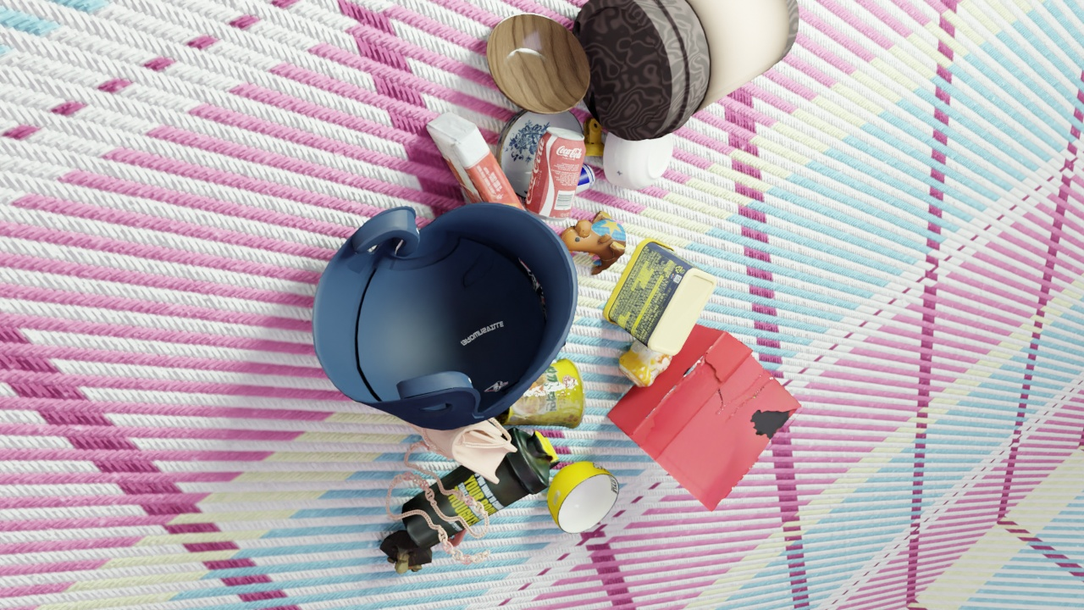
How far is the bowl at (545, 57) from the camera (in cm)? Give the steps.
Edges: (487, 63), (589, 63)
Actual size ≈ 11.0 cm
Size in the image = 589 − 487 = 102 px
Focal length ≈ 780 px
Distance from the camera = focal length × actual size ÷ size in the image = 780 × 11.0 ÷ 102 = 84.1 cm
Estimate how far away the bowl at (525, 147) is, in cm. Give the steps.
Edges: (505, 175), (570, 112)
Actual size ≈ 10.6 cm
Size in the image = √((570 − 505)² + (175 − 112)²) = 91 px
Distance from the camera = focal length × actual size ÷ size in the image = 780 × 10.6 ÷ 91 = 90.9 cm
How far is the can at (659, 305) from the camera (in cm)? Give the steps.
Edges: (681, 258), (636, 340)
Actual size ≈ 13.3 cm
Size in the image = √((681 − 636)² + (340 − 258)²) = 94 px
Distance from the camera = focal length × actual size ÷ size in the image = 780 × 13.3 ÷ 94 = 110.4 cm
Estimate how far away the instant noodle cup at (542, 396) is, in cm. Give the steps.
Edges: (503, 424), (570, 360)
Actual size ≈ 12.8 cm
Size in the image = √((570 − 503)² + (424 − 360)²) = 93 px
Distance from the camera = focal length × actual size ÷ size in the image = 780 × 12.8 ÷ 93 = 107.4 cm
